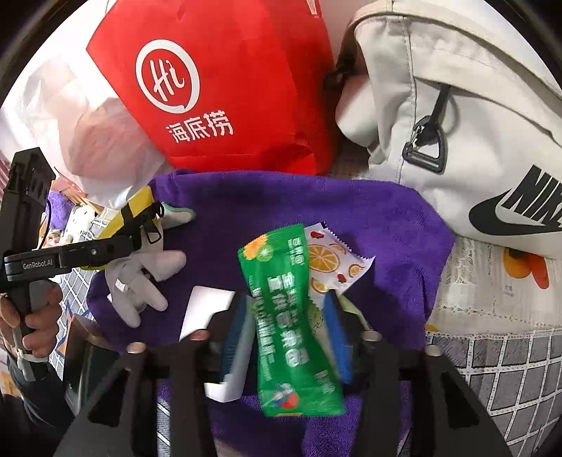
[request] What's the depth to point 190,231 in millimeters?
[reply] 232 mm
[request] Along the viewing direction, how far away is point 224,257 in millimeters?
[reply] 201 mm
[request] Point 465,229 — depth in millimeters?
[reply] 134 mm
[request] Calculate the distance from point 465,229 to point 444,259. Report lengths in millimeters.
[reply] 55 mm
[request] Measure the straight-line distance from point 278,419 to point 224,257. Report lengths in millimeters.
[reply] 150 mm
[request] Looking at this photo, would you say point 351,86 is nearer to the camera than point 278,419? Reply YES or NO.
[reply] NO
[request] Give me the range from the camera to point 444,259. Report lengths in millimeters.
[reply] 112 mm
